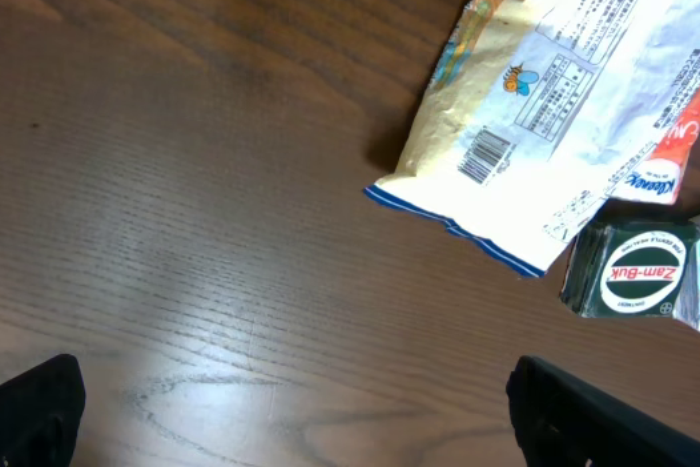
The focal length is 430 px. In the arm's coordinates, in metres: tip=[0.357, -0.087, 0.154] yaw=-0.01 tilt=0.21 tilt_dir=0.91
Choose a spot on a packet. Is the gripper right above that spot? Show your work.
Packet: at (574, 67)
Going straight down, the gripper lands at: (254, 205)
Gap right in the picture ~ 0.151 m
Gap up in the picture ~ 0.078 m
Picture right, in the arm's axes = (cos(yaw), sin(yaw)) = (cos(-0.01), sin(-0.01)) = (1.000, -0.010)
Picture up, in the arm's axes = (-sin(yaw), cos(yaw)) = (0.010, 1.000)
Move = gap right * picture right + gap up * picture up = 0.151 * (1.000, -0.010) + 0.078 * (0.010, 1.000) = (0.152, 0.076) m
Goal = tip + move = (0.357, -0.087) + (0.152, 0.076) = (0.509, -0.011) m
Distance to move = sqrt(0.152**2 + 0.076**2) = 0.170 m
Lined up (within 0.02 m)? 0.170 >= 0.02, so no
